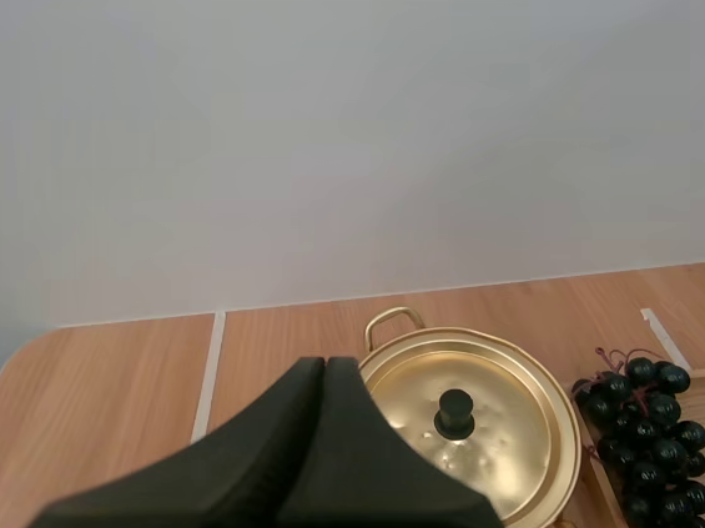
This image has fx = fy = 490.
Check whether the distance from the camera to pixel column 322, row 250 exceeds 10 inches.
Yep
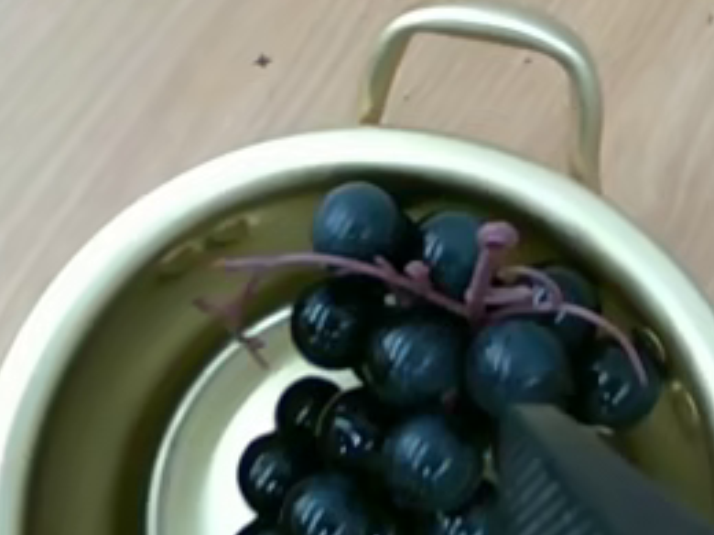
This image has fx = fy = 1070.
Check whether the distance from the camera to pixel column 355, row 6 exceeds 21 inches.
Nope
